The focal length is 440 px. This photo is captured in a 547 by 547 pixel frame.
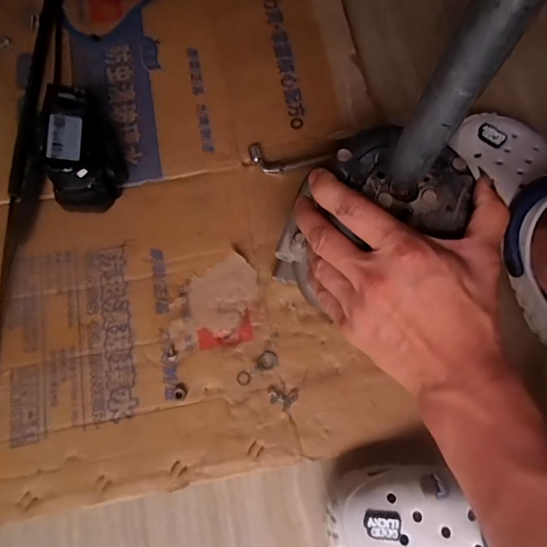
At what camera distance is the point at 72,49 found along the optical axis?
0.558 metres

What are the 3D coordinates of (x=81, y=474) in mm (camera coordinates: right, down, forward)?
(-182, 189, 414)

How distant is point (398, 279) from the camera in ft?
0.828

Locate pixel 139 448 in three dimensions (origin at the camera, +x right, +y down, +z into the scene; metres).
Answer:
(-0.130, 0.170, 0.424)

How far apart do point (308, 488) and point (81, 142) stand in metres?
0.410

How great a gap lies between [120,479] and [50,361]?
5.42 inches

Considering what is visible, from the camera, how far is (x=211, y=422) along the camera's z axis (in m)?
0.431

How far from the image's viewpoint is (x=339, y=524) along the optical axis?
0.373m

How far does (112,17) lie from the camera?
0.566 m

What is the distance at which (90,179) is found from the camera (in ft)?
1.504

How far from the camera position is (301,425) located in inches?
16.97

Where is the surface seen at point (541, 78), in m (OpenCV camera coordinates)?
(0.352, -0.255, 0.575)

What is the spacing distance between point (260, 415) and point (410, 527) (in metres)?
0.161

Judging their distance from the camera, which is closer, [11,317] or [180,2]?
[11,317]

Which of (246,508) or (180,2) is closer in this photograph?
(246,508)

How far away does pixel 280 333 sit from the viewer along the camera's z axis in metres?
0.463

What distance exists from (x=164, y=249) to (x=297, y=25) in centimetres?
34.3

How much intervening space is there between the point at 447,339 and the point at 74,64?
0.553 meters

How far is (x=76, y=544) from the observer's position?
419mm

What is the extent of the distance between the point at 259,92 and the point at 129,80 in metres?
0.163

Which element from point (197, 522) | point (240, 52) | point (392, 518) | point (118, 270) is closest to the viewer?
point (392, 518)

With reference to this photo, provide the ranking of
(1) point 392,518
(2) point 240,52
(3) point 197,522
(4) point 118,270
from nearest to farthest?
(1) point 392,518, (3) point 197,522, (4) point 118,270, (2) point 240,52

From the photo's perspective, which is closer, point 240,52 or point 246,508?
point 246,508
